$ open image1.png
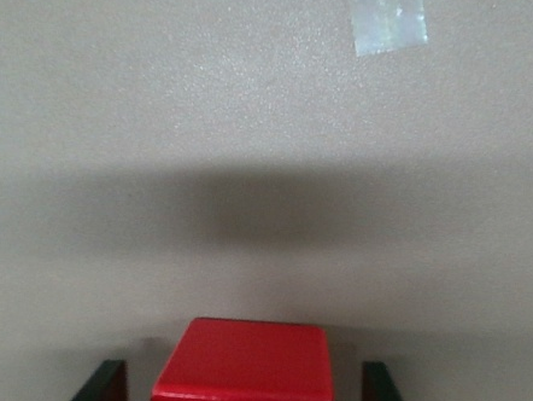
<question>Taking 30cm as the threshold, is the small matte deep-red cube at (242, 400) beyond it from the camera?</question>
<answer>nope</answer>
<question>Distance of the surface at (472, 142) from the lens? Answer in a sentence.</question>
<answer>As far as I can tell, the surface at (472, 142) is 15.7cm from the camera.</answer>
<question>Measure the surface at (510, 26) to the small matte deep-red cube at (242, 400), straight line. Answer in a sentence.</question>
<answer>The surface at (510, 26) and the small matte deep-red cube at (242, 400) are 14.2cm apart.</answer>
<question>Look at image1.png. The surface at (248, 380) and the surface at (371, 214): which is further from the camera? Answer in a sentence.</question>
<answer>Comparing the surface at (371, 214) and the surface at (248, 380), the more distant object is the surface at (371, 214).</answer>
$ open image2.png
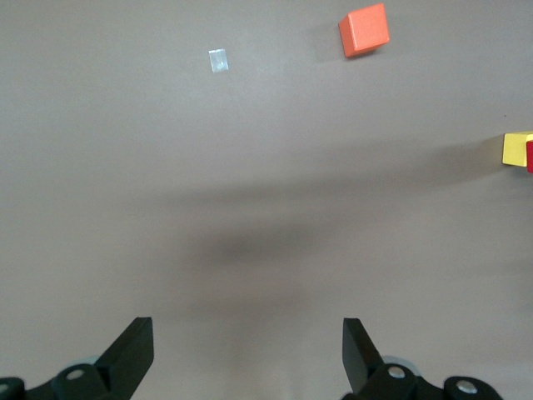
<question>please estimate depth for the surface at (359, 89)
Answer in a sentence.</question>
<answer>Measured from the camera, the surface at (359, 89) is 49.6cm away.</answer>
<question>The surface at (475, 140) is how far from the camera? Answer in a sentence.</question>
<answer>The camera depth at the surface at (475, 140) is 52.7cm.</answer>
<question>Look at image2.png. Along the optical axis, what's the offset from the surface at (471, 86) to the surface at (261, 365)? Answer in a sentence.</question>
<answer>The surface at (261, 365) is more remote from the camera than the surface at (471, 86) by 11.0cm.</answer>
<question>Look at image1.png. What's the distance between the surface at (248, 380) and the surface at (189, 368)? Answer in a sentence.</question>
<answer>The estimated distance from the surface at (189, 368) to the surface at (248, 380) is 1.7cm.</answer>
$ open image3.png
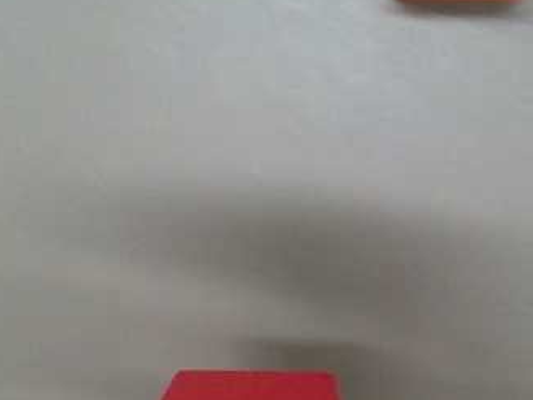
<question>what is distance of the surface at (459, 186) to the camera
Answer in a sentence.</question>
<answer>The depth of the surface at (459, 186) is 26.0cm.</answer>
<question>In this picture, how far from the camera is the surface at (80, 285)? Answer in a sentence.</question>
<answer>The distance from the camera to the surface at (80, 285) is 28.1cm.</answer>
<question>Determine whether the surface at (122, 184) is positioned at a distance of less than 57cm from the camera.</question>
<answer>yep</answer>
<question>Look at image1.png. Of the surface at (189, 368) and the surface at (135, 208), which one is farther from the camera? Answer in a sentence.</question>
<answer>Between the surface at (135, 208) and the surface at (189, 368), the one lying at greater depth is the surface at (135, 208).</answer>
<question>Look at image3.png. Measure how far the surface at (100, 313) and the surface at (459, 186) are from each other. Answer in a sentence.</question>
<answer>The vector from the surface at (100, 313) to the surface at (459, 186) has a length of 16.6cm.</answer>
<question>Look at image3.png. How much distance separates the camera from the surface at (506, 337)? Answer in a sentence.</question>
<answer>The surface at (506, 337) lies at roughly 26.5cm from the camera.</answer>
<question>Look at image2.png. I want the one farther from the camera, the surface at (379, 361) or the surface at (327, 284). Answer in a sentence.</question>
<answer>Of the surface at (379, 361) and the surface at (327, 284), the one farther from the camera is the surface at (327, 284).</answer>
